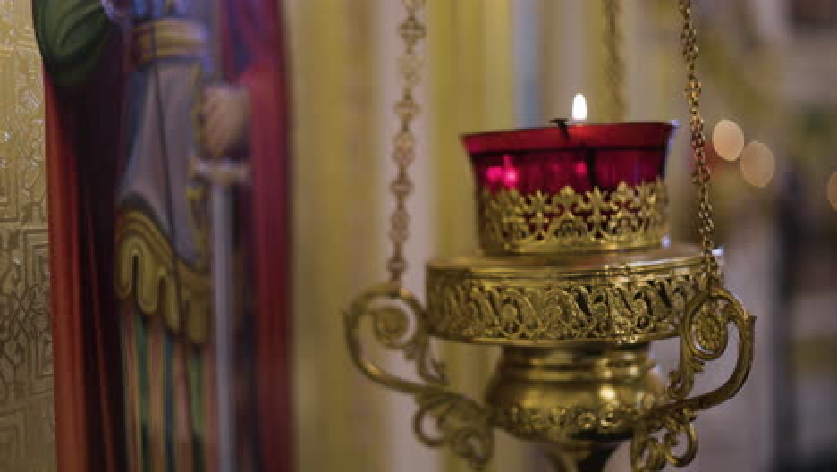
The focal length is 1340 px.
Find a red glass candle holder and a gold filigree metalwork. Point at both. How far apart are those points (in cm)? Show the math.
Red glass candle holder: pixel (571, 186), depth ≈ 48.1 cm
Gold filigree metalwork: pixel (560, 299), depth ≈ 46.0 cm
Offset in the image plane ≈ 4.0 cm
Depth offset = 48.1 − 46.0 = 2.1 cm
Distance = √(offset in the image plane² + depth offset²) = √(4.0² + 2.1²) = 4.5 cm
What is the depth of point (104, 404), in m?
0.47
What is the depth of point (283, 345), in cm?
63.7
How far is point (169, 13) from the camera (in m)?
0.51
